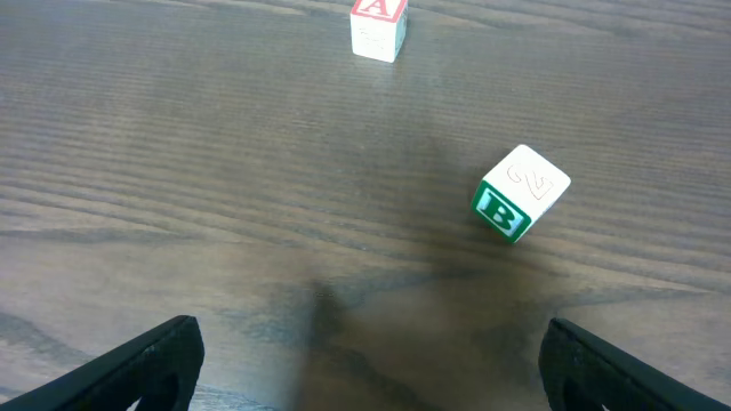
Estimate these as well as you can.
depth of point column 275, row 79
roughly 24.4 cm
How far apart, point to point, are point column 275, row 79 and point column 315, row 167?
roughly 7.5 cm
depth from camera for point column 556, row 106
roughly 23.1 cm
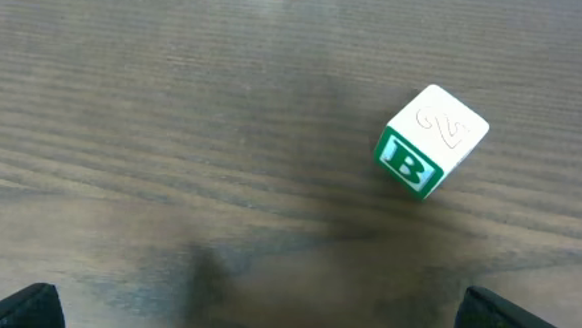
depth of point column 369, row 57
roughly 23.0 cm
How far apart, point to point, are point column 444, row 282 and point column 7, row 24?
roughly 25.9 cm
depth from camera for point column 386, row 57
roughly 23.1 cm
